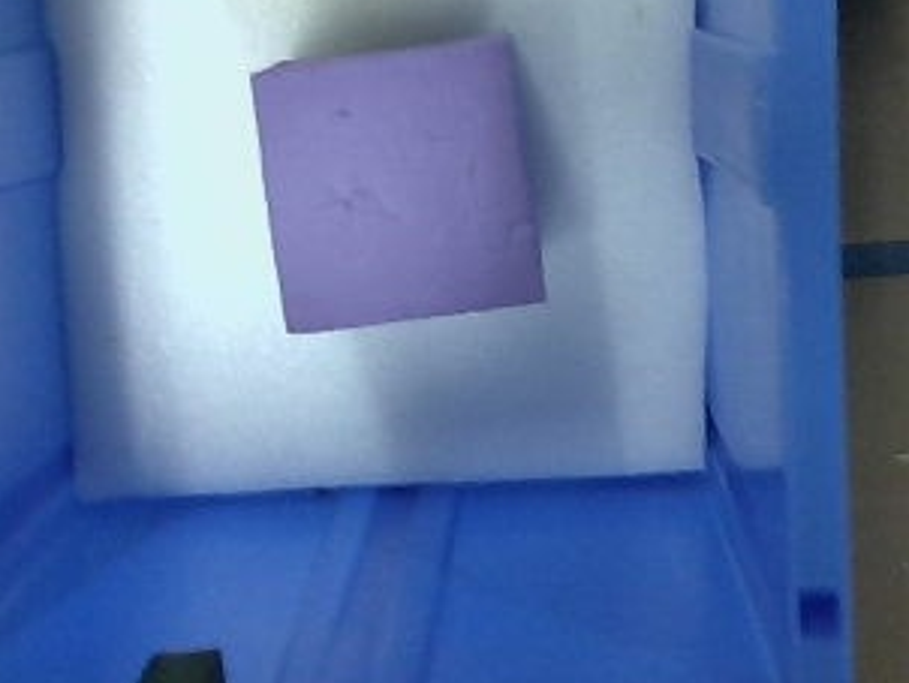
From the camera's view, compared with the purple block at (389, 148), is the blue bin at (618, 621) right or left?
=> right
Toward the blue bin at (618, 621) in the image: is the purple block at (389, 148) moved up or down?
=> down
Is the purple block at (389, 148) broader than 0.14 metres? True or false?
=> false
